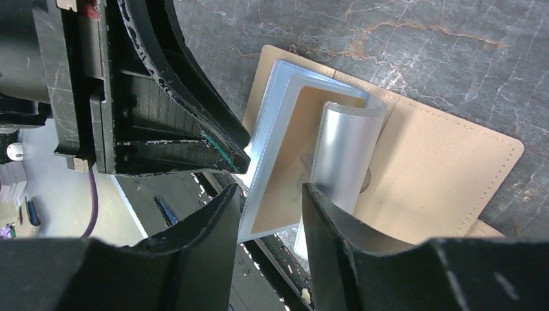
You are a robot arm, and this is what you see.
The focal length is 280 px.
**Question:** Find the distance between the point at (256, 280) and the camera.
**Answer:** 23.0 cm

**Question:** Give me the difference in range between the point at (246, 96) and the point at (451, 98), the first being farther.
**Answer:** 8.1 cm

**Question:** Distance from camera: which is greater, the point at (125, 89) or the point at (100, 270)?
**Answer:** the point at (125, 89)

**Question:** what depth is the point at (82, 17) at
**Answer:** 11.6 cm

**Question:** Please tell me the depth of the point at (486, 56) as seen from the camera.
**Answer:** 13.0 cm

**Question:** Roughly how far is the point at (82, 17) from the point at (451, 98) in the actual scene?
**Answer:** 17.4 cm

**Question:** Report the point-to-point distance between the point at (256, 280) and the point at (125, 89).
**Answer:** 17.3 cm

**Question:** If you stretched a string from the point at (246, 96) straight to the point at (486, 56), how long would it be?
**Answer:** 15.1 cm

